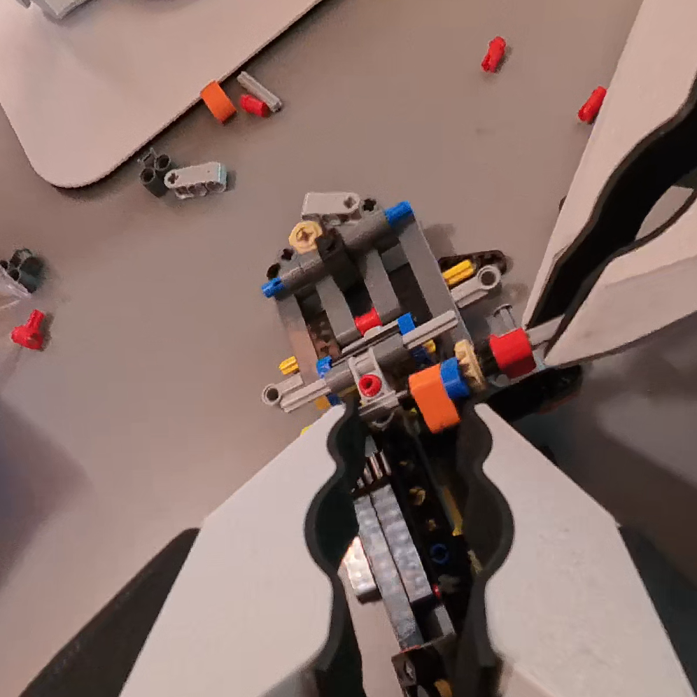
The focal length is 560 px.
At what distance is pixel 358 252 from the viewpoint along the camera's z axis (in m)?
0.19

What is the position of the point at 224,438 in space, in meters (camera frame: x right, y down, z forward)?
(-0.043, 0.035, 0.205)

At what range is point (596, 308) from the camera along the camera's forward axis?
111 mm

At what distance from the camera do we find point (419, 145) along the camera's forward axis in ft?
0.72

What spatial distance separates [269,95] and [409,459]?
16.5 cm

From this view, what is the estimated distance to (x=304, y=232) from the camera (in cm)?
21.0

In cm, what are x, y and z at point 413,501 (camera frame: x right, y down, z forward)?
(1.7, 4.1, 13.9)

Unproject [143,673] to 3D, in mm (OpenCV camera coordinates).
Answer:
(-25, 41, 66)

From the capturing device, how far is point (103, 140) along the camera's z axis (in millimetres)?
272

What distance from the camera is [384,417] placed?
145 millimetres

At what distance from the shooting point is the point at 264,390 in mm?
190

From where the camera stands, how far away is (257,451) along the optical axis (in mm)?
198

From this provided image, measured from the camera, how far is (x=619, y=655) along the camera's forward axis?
0.06 meters
